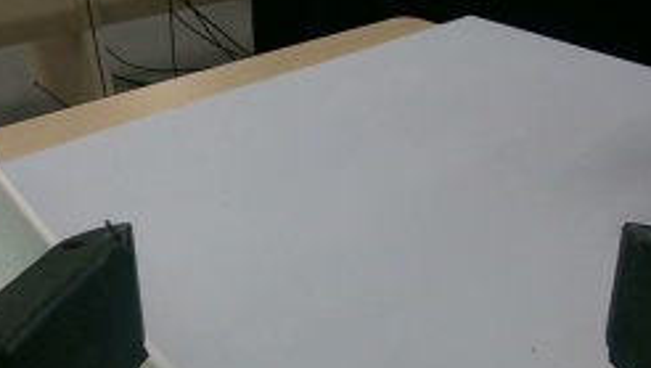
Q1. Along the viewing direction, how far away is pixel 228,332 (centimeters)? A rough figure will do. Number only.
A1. 25

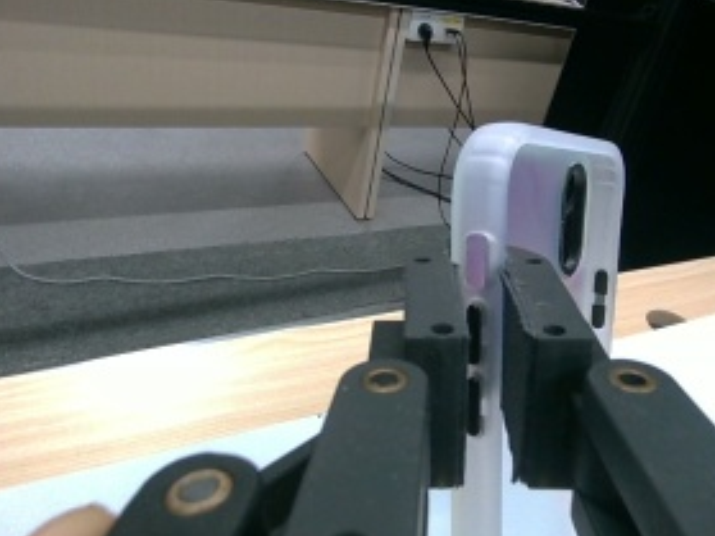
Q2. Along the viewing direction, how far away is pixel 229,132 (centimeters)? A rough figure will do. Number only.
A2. 235

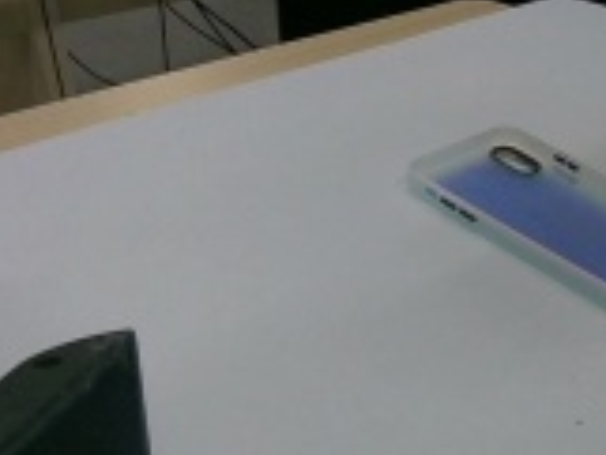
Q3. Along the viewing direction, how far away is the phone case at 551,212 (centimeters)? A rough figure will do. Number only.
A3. 37

